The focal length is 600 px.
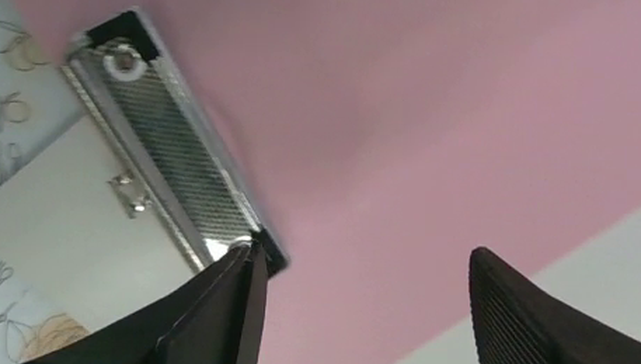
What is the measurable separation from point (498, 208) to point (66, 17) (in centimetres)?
16.2

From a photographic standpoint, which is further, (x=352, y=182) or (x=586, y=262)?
(x=586, y=262)

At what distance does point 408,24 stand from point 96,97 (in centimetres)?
10.5

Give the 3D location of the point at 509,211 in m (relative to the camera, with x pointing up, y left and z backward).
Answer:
(-0.012, -0.074, -0.231)

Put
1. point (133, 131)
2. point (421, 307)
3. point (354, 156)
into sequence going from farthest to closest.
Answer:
point (421, 307), point (354, 156), point (133, 131)

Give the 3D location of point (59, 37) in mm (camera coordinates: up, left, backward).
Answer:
(43, 78, -187)

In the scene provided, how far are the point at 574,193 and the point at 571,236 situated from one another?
19 millimetres

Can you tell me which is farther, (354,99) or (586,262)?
(586,262)

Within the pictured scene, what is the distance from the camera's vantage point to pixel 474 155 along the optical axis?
222mm

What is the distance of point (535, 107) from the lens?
0.223 m

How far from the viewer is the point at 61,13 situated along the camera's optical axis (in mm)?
185

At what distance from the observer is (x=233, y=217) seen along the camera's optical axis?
0.206m

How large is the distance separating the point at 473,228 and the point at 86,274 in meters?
0.139

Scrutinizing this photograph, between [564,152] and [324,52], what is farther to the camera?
[564,152]

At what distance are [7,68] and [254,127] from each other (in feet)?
0.246

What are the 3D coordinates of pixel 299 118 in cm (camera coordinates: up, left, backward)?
(2.1, 0.7, -20.6)

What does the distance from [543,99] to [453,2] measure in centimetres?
5.1

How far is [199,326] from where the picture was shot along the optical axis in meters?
0.097

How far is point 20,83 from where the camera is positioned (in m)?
0.189

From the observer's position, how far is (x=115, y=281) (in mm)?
208

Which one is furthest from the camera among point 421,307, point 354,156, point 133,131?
point 421,307

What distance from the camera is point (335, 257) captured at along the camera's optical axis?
22.1cm

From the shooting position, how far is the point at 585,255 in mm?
244
